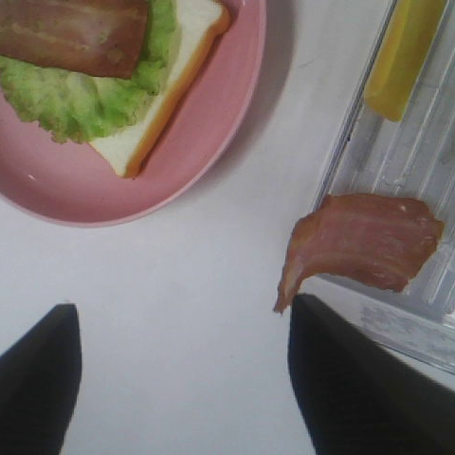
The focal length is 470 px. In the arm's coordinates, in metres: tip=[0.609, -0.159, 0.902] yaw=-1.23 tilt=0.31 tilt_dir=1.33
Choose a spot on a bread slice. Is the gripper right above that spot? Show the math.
Bread slice: pixel (203, 19)
Spot straight below the gripper: (244, 211)
Offset right in the image: about -0.024 m
Offset up in the image: about 0.103 m
Image right, in the arm's axes = (cos(yaw), sin(yaw)) = (cos(-1.23), sin(-1.23)) = (0.334, -0.942)
Image up, in the arm's axes = (-sin(yaw), cos(yaw)) = (0.942, 0.334)
Move = offset right * image right + offset up * image up = -0.024 * (0.334, -0.942) + 0.103 * (0.942, 0.334) = (0.089, 0.057) m
New position = tip + move = (0.609, -0.159) + (0.089, 0.057) = (0.698, -0.102) m
Length of the move = sqrt(0.089^2 + 0.057^2) = 0.106 m
Lined up (within 0.02 m)? 0.106 >= 0.02, so no
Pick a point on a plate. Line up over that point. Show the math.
Plate: pixel (62, 182)
Spot straight below the gripper: (244, 211)
Offset right in the image: about -0.115 m
Offset up in the image: about 0.012 m
Image right, in the arm's axes = (cos(yaw), sin(yaw)) = (cos(-1.23), sin(-1.23)) = (0.334, -0.942)
Image up, in the arm's axes = (-sin(yaw), cos(yaw)) = (0.942, 0.334)
Move = offset right * image right + offset up * image up = -0.115 * (0.334, -0.942) + 0.012 * (0.942, 0.334) = (-0.027, 0.112) m
New position = tip + move = (0.609, -0.159) + (-0.027, 0.112) = (0.582, -0.047) m
Length of the move = sqrt((-0.027)^2 + 0.112^2) = 0.115 m
Lined up to begin with (within 0.02 m)? 0.115 >= 0.02, so no
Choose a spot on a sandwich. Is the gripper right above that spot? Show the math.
Sandwich: pixel (111, 95)
Spot straight below the gripper: (244, 211)
Offset right in the image: about -0.074 m
Offset up in the image: about 0.064 m
Image right, in the arm's axes = (cos(yaw), sin(yaw)) = (cos(-1.23), sin(-1.23)) = (0.334, -0.942)
Image up, in the arm's axes = (-sin(yaw), cos(yaw)) = (0.942, 0.334)
Move = offset right * image right + offset up * image up = -0.074 * (0.334, -0.942) + 0.064 * (0.942, 0.334) = (0.036, 0.091) m
New position = tip + move = (0.609, -0.159) + (0.036, 0.091) = (0.645, -0.068) m
Length of the move = sqrt(0.036^2 + 0.091^2) = 0.098 m
Lined up (within 0.02 m)? 0.098 >= 0.02, so no
